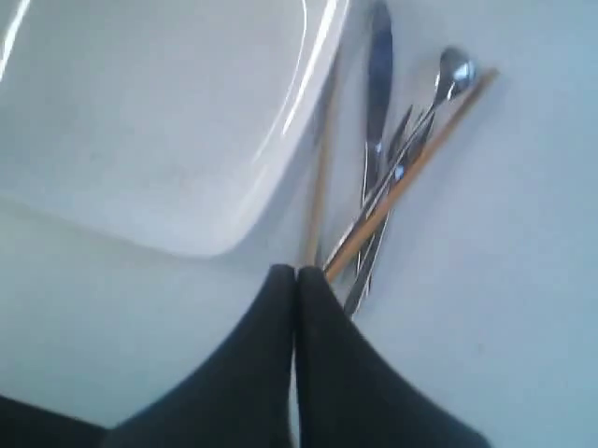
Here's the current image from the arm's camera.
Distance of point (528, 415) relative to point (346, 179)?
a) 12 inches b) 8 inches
b
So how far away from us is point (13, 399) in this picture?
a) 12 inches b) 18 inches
a
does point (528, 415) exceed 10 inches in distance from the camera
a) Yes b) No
a
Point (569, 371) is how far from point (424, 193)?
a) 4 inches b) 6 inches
b
